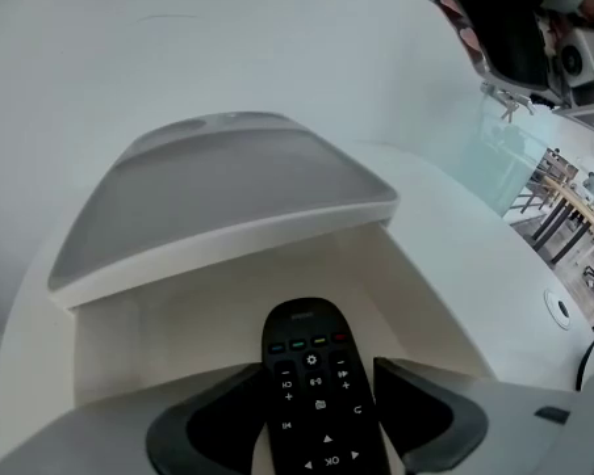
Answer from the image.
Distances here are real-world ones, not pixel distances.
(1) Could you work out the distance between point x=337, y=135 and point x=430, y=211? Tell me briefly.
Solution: Straight-line distance, point x=337, y=135 to point x=430, y=211: 29.2 cm.
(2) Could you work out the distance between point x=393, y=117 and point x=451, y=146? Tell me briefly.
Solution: Straight-line distance, point x=393, y=117 to point x=451, y=146: 26.2 cm.
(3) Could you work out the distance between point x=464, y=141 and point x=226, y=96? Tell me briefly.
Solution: Straight-line distance, point x=464, y=141 to point x=226, y=96: 68.4 cm.
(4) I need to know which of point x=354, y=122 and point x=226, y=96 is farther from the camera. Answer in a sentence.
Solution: Of point x=354, y=122 and point x=226, y=96, the more remote from the camera is point x=354, y=122.
